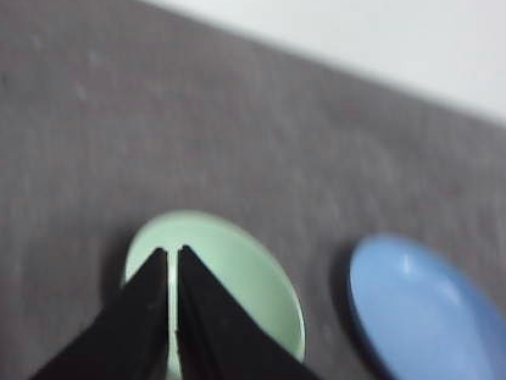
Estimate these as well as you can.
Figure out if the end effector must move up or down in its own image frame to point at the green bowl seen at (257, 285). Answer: down
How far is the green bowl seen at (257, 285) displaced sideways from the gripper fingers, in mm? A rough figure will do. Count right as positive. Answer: 63
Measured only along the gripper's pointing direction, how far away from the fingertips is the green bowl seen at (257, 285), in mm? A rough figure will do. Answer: 248
